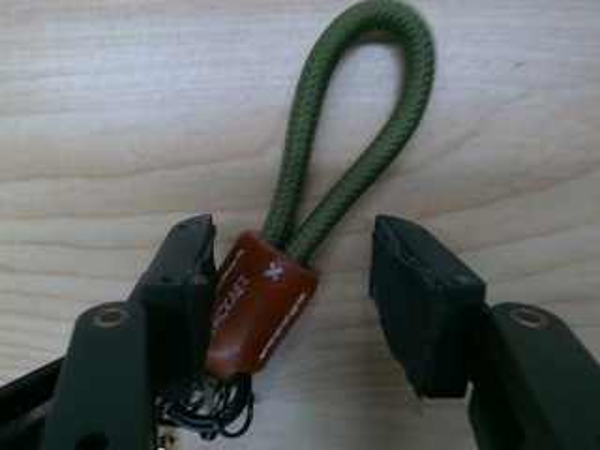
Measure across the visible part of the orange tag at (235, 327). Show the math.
Actual size: about 3.7 cm
Edge pixels: (208, 368), (283, 256)
Size in the image = sqrt((283 - 208)^2 + (368 - 256)^2) = 135 px
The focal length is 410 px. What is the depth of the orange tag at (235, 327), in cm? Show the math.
Distance = focal length * actual size / size in the image = 410 * 3.7 / 135 = 11.2 cm
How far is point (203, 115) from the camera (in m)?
0.112
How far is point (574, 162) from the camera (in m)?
0.100
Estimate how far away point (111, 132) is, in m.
0.117
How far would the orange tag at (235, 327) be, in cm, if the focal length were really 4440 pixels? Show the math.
Distance = focal length * actual size / size in the image = 4440 * 3.7 / 135 = 121.7 cm
